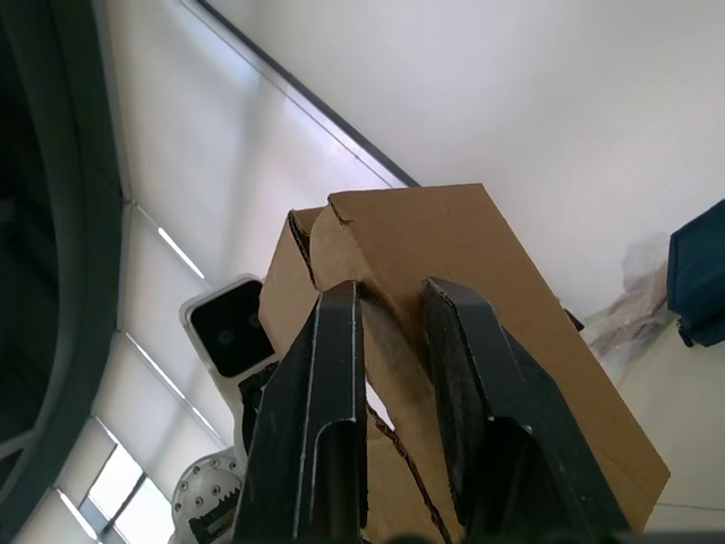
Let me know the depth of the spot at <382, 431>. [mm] 112
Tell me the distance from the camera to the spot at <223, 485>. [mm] 260
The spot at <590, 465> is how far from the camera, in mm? 61
